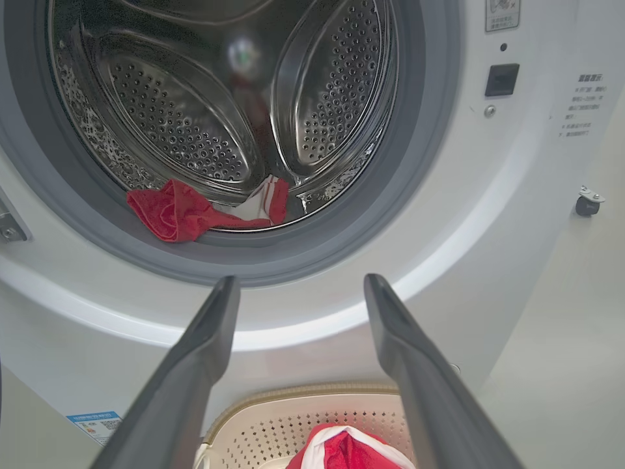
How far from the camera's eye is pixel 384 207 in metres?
0.299

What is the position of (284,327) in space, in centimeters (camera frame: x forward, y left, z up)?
(36.0, 3.2, -10.7)

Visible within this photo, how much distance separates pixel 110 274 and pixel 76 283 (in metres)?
0.033

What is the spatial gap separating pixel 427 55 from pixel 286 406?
40.2cm

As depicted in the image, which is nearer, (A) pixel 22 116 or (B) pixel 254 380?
(A) pixel 22 116

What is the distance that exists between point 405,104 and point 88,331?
1.260 ft

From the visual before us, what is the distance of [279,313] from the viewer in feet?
1.150

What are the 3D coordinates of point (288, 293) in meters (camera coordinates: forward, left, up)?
(0.340, 0.026, -0.064)

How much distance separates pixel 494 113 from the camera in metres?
0.257

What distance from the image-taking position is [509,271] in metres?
0.341

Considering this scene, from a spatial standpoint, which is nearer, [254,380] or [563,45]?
[563,45]

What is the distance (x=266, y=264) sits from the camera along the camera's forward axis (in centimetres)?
32.6

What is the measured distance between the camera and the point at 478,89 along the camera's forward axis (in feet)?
0.809

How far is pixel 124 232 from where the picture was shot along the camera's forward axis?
0.281 m

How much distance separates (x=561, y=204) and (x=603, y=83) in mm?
104

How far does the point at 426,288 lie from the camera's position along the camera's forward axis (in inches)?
13.28

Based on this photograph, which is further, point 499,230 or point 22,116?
point 499,230
